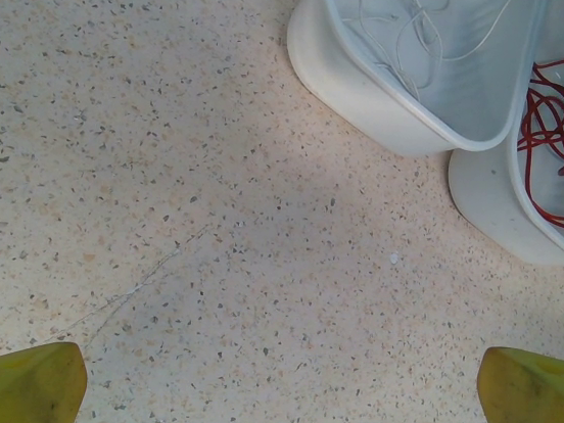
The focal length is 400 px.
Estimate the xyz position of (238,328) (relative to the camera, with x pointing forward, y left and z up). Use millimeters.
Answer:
(224, 25, -66)

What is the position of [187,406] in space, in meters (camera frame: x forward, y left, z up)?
(0.204, 0.049, -0.102)

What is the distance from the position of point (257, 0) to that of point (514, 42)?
0.633 ft

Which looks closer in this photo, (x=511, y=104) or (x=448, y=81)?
(x=511, y=104)

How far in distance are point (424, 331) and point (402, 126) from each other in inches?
5.88

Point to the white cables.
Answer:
[407, 16]

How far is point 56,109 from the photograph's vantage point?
0.197 meters

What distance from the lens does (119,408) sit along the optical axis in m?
0.188

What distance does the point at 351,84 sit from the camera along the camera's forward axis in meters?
0.232

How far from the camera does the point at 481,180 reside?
0.288 meters

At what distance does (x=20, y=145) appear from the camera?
187mm

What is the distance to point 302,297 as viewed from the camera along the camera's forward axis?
0.246m

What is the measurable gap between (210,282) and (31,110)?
0.125m

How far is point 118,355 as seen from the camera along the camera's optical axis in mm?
192

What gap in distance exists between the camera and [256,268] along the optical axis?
0.769 feet

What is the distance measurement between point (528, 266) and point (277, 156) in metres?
0.265

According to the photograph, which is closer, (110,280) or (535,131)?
(110,280)

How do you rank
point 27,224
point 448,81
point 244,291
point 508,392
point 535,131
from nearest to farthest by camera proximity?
point 508,392, point 27,224, point 244,291, point 448,81, point 535,131
